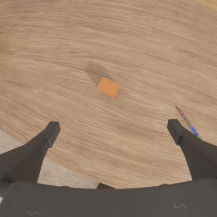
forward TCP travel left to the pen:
5.9 inches
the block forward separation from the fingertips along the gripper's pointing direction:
7.1 inches
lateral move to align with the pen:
Right 6.7 inches
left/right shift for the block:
Left 0.4 inches
